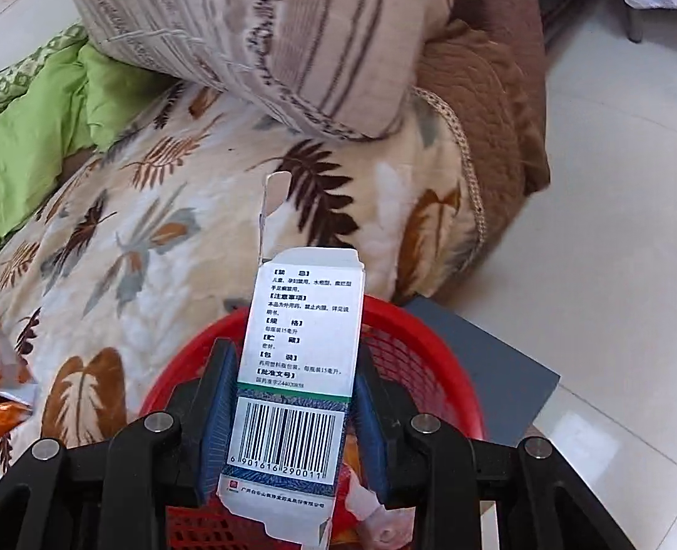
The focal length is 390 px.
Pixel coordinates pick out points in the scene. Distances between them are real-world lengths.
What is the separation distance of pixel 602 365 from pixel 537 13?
57.7 cm

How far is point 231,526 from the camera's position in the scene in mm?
222

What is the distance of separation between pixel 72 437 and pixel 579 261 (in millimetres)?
807

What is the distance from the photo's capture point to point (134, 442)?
6.7cm

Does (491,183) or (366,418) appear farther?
(491,183)

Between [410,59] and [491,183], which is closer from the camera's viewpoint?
[410,59]

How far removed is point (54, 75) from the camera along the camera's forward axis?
60.0 centimetres

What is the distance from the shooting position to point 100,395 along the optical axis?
0.264m

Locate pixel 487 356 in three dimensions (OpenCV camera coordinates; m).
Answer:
(0.149, 0.081, 0.357)

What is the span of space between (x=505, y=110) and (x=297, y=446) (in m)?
0.418

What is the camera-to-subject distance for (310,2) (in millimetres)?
199

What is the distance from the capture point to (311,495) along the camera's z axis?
9.5 centimetres

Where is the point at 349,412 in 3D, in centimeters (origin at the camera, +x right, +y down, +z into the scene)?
(0.4, 3.9, 10.4)

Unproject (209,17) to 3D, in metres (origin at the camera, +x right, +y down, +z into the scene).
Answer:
(-0.107, -0.225, 0.267)

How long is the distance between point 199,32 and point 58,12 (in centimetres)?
90.9

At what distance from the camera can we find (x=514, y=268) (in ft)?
2.244

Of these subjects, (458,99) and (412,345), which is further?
(458,99)

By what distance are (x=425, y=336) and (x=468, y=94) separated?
0.933ft

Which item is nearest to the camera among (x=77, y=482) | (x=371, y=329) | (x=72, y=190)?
(x=77, y=482)

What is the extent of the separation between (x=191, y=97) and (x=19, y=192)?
44.4cm

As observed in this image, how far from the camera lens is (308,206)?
12.46 inches

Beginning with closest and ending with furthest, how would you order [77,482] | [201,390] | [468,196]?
[77,482] < [201,390] < [468,196]

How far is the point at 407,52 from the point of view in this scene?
258mm
